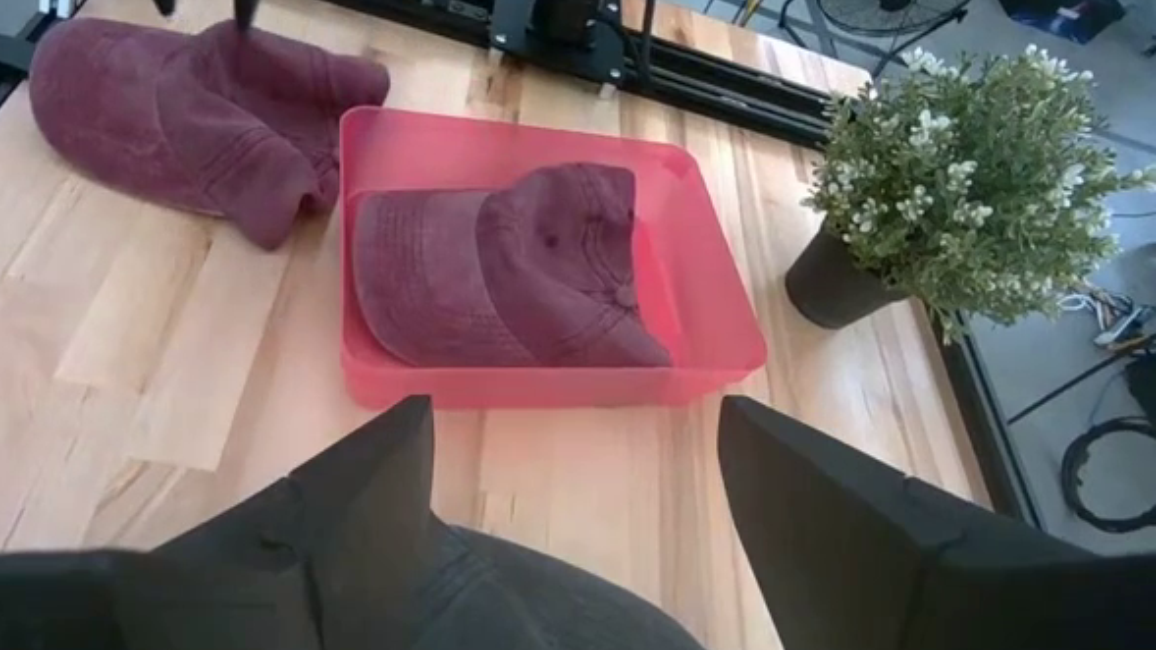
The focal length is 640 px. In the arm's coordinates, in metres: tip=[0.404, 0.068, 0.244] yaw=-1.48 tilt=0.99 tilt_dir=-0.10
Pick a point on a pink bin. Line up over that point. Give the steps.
Pink bin: at (705, 279)
Spot straight below the gripper: (443, 587)
Gap right in the image: about 0.178 m
Gap up in the image: about 0.222 m
Image right, in the arm's axes = (cos(yaw), sin(yaw)) = (cos(-1.48), sin(-1.48)) = (0.091, -0.996)
Image up, in the arm's axes = (-sin(yaw), cos(yaw)) = (0.996, 0.091)
Move = gap right * image right + gap up * image up = 0.178 * (0.091, -0.996) + 0.222 * (0.996, 0.091) = (0.237, -0.157) m
New position = tip + move = (0.404, 0.068) + (0.237, -0.157) = (0.641, -0.089) m
Distance to move = sqrt(0.237^2 + (-0.157)^2) = 0.284 m
Lined up before the move (within 0.02 m)? 0.284 >= 0.02, so no
